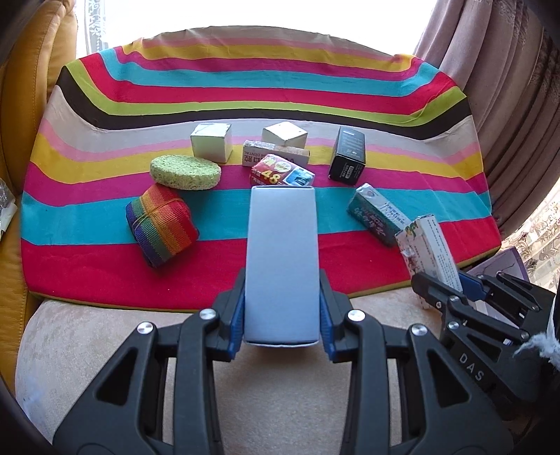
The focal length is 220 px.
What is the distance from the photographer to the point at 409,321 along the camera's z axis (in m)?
0.16

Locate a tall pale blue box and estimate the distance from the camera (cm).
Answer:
(282,259), 10.2 cm

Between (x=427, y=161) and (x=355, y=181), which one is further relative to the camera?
(x=427, y=161)

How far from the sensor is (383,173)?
294mm

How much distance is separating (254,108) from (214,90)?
12.1cm

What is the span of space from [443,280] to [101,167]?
0.42 metres

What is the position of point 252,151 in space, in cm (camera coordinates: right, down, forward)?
(-3.5, -7.8, 23.9)

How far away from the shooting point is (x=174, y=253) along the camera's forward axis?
166mm

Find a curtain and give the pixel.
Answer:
(508,88)

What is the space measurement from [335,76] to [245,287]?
1.845 feet

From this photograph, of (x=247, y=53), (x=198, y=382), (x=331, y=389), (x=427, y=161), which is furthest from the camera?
(x=247, y=53)

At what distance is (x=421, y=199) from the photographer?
10.81 inches

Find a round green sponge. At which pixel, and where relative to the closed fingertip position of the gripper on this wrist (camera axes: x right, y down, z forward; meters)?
[186,172], offset (-0.090, -0.078, 0.052)

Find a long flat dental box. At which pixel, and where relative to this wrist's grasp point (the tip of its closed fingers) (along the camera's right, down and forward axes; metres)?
(277, 154), offset (-0.007, -0.108, 0.109)

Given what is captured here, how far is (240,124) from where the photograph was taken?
12.60 inches

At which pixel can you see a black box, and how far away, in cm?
(347,155), 23.7 cm

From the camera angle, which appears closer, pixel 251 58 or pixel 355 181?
pixel 355 181

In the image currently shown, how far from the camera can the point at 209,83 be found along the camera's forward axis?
0.40 meters

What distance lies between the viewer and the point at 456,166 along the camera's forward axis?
363 mm

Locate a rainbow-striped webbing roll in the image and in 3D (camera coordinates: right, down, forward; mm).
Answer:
(162, 224), at (-100, 5, 158)

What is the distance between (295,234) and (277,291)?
0.03 m

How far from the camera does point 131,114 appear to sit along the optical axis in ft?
0.99

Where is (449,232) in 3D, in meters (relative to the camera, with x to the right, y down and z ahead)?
(0.242, 0.021, 0.244)
